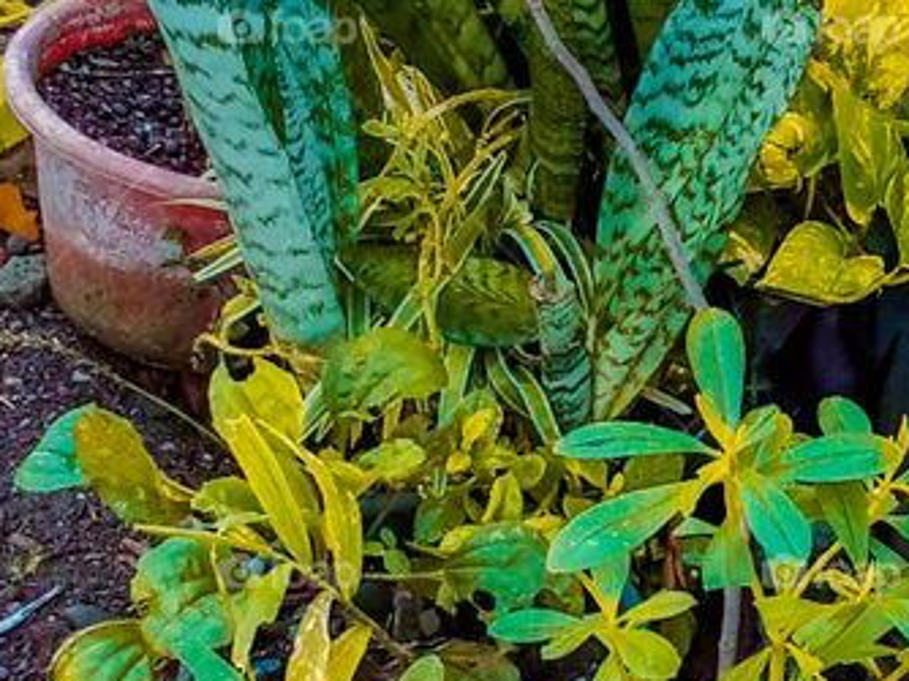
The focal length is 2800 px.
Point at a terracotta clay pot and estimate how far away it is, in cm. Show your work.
Location: (110, 197)
Edge pixels: (53, 4), (164, 363)
Size in pixels = sqrt((164 - 53)**2 + (363 - 4)**2) = 376 px
Actual size ~ 22.5 cm
Depth = focal length * actual size / size in pixels = 2800 * 22.5 / 376 = 167.6 cm
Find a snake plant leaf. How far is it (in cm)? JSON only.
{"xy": [189, 25], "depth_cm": 134.1}
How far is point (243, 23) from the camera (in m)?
1.382
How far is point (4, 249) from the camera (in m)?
1.857
